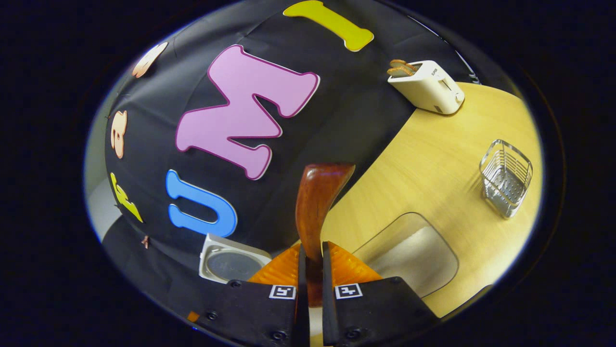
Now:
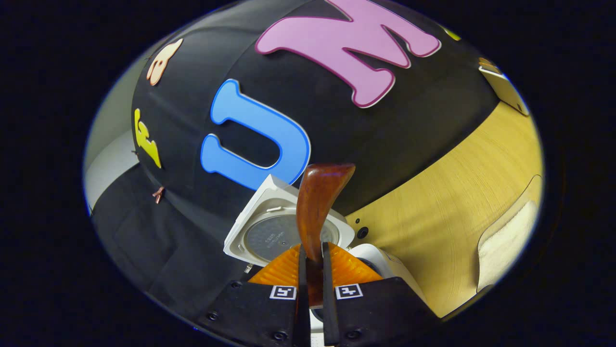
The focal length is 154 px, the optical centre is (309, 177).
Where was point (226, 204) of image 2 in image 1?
[197, 247]
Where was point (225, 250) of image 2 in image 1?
[201, 275]
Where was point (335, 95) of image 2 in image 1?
[236, 174]
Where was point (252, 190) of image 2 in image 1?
hidden
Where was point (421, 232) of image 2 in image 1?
hidden
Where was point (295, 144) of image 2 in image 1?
[225, 210]
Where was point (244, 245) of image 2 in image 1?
[210, 271]
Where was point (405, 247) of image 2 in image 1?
hidden
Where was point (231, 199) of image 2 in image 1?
[198, 244]
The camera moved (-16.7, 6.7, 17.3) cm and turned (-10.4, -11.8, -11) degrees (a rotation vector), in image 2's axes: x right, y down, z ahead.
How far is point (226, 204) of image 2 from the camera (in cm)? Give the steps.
Match in image 1: (197, 247)
Lens distortion: too large to triangulate
Depth ≈ 53.0 cm
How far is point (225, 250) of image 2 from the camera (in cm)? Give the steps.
Match in image 1: (201, 275)
Lens distortion: too large to triangulate
Depth ≈ 25.0 cm
